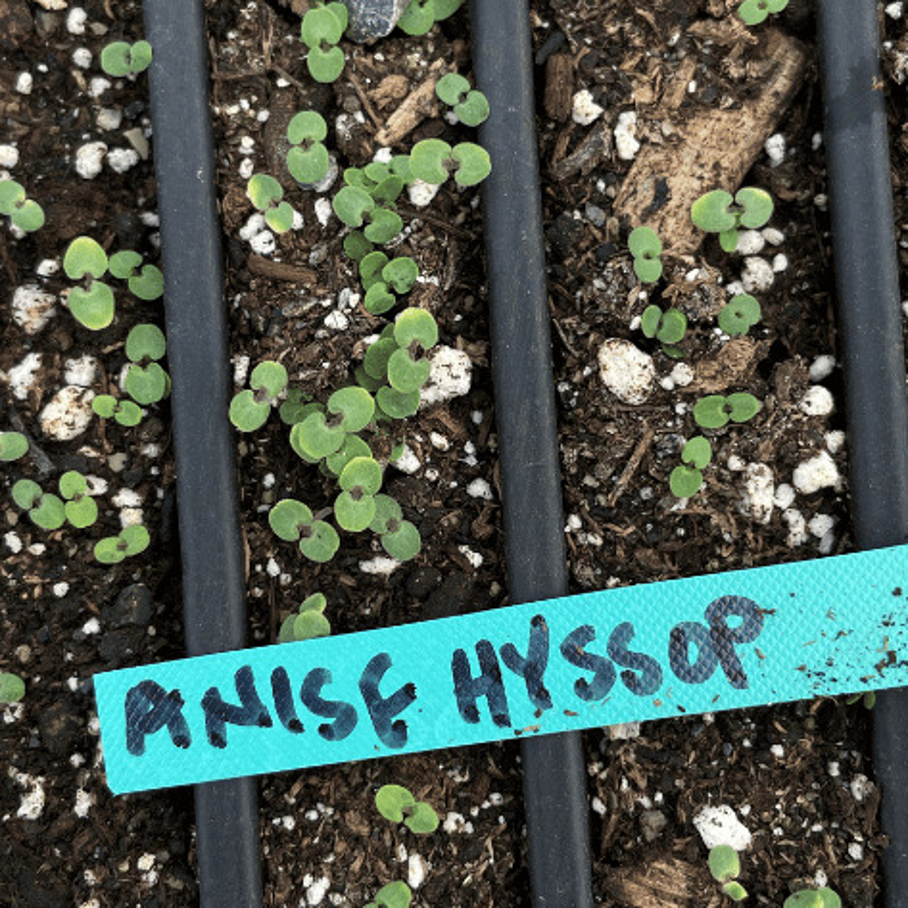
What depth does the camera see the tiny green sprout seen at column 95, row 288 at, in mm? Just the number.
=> 126
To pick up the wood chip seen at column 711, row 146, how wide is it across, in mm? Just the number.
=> 13
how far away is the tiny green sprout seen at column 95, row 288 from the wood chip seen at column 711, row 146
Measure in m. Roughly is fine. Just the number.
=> 0.07
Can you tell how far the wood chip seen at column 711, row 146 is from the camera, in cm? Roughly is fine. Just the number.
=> 13
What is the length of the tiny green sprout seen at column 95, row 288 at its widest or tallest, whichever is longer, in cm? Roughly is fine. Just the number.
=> 1
